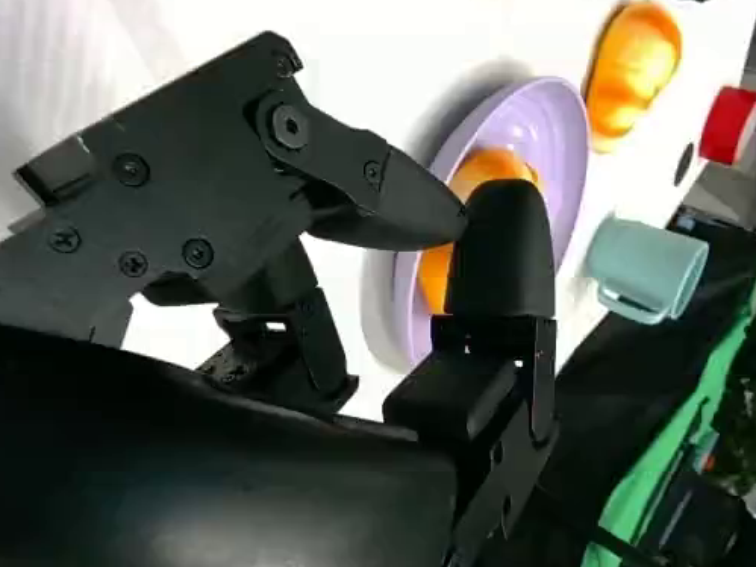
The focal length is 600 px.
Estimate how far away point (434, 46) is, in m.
0.272
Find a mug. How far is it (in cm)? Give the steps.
Position in the image: (644, 266)
Edge pixels: (588, 254), (695, 290)
Apparent size = √((695 − 588)² + (290 − 254)²) = 113 px
Physical size ≈ 11.3 cm
Distance from the camera = focal length × physical size / apparent size = 600 × 11.3 / 113 = 60.0 cm
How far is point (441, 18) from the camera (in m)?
0.268
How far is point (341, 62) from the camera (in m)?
0.230
